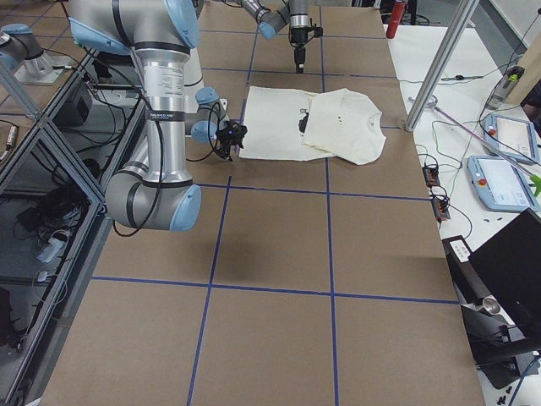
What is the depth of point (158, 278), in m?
1.04
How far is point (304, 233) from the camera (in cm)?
113.5
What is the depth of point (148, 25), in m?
0.62
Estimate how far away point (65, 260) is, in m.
1.84
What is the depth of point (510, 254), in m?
0.85
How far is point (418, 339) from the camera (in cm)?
93.2
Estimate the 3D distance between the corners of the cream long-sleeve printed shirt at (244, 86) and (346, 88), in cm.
52.0
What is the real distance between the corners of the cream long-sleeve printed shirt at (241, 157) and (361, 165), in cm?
51.1
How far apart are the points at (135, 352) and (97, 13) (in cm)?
86.8
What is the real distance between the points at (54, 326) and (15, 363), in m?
0.23
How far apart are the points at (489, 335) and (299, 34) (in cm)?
129.7
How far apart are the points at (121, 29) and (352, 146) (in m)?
1.01
